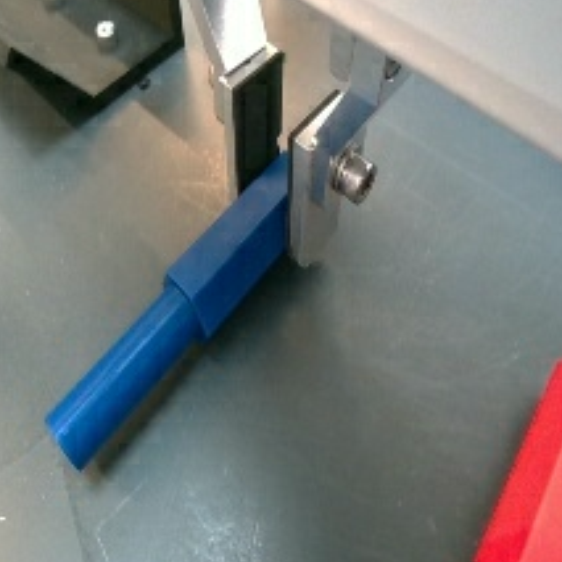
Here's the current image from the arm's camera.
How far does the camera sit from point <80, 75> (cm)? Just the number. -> 19.5
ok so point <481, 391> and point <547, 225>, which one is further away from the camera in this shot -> point <547, 225>
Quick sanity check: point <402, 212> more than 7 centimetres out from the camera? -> Yes.
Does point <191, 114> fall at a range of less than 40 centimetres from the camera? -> Yes.
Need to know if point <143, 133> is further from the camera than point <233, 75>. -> Yes.
